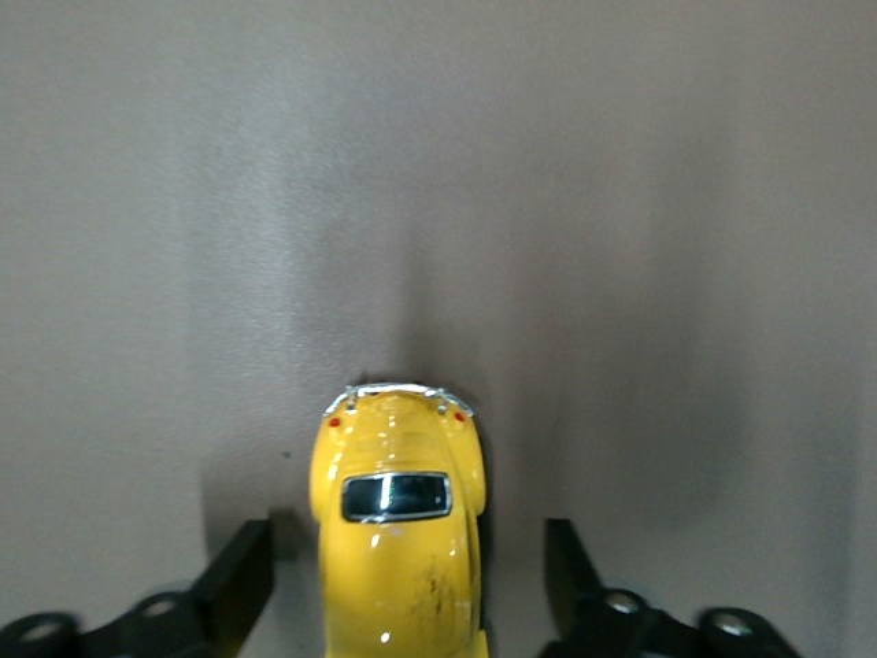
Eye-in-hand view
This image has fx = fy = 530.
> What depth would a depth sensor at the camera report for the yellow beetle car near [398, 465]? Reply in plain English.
It's roughly 0.122 meters from the lens.
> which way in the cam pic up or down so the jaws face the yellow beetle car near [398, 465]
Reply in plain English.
Should be up.
